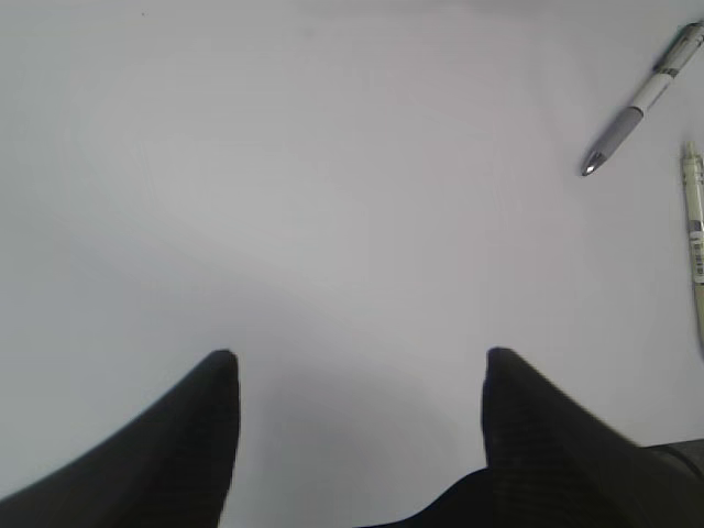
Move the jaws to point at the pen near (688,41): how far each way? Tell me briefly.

The move is 8.2 inches to the right and 2.8 inches up.

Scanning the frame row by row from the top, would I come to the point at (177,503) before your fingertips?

No.

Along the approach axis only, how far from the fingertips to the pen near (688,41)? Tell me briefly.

I'd say 10.7 inches.

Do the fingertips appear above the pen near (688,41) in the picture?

No.

